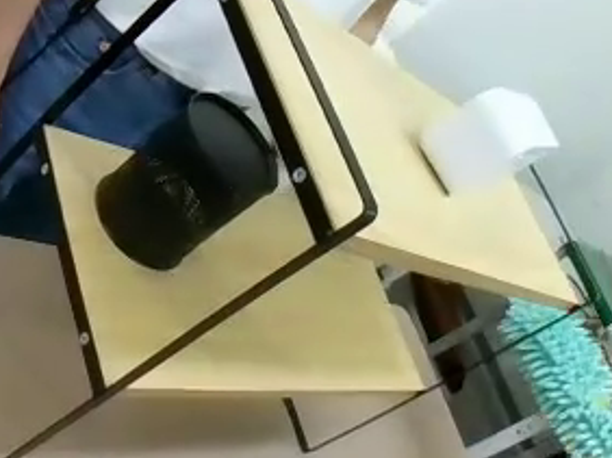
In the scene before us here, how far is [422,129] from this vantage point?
55.8 centimetres

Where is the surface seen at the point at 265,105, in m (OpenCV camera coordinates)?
(-0.021, -0.065, 0.409)

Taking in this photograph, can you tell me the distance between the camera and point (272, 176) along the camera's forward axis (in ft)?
1.714

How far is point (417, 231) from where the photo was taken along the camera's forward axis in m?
0.451

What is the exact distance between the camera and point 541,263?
638 mm

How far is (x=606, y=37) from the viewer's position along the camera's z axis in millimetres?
2750

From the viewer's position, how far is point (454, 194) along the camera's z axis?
53.6 cm

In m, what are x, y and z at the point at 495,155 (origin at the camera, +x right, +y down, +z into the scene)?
(0.126, -0.050, 0.513)

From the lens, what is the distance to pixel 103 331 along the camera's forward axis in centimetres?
47.1

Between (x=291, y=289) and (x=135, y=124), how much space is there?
0.887 feet

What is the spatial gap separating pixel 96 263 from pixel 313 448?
432 millimetres

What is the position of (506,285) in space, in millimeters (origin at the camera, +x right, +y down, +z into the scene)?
(142, 39, 543)

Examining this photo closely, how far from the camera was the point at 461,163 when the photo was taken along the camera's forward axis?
525 mm

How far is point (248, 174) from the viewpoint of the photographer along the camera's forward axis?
1.639 feet

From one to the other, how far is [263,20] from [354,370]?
0.353m
